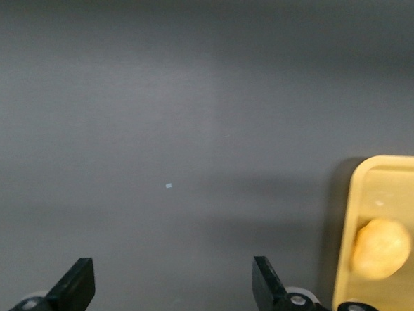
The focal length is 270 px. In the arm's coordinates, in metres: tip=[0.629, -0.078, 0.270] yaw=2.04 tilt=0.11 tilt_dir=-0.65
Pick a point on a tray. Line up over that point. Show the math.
Tray: pixel (378, 183)
Spot straight below the gripper: (201, 188)
Gap right in the image ≈ 0.263 m
Gap up in the image ≈ 0.007 m
Image right, in the arm's axes = (cos(yaw), sin(yaw)) = (cos(2.04), sin(2.04)) = (-0.452, 0.892)
Image up, in the arm's axes = (-sin(yaw), cos(yaw)) = (-0.892, -0.452)
Move = gap right × image right + gap up × image up = 0.263 × (-0.452, 0.892) + 0.007 × (-0.892, -0.452) = (-0.125, 0.231) m
New position = tip + move = (0.629, -0.078) + (-0.125, 0.231) = (0.504, 0.153) m
Distance to move = √((-0.125)² + 0.231²) = 0.263 m
Lined up to begin with (within 0.02 m)? 0.263 ≥ 0.02, so no
